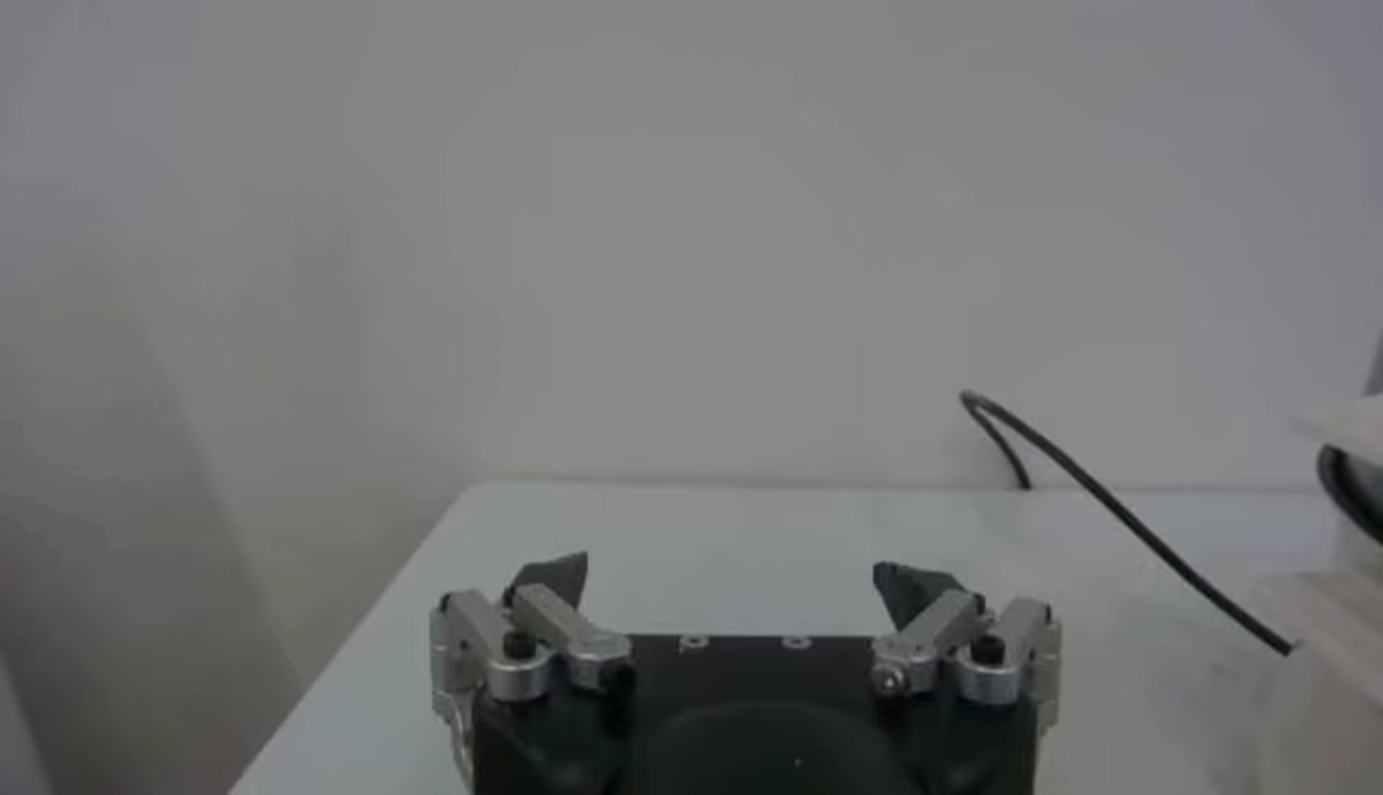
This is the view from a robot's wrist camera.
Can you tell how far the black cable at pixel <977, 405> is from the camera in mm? 514
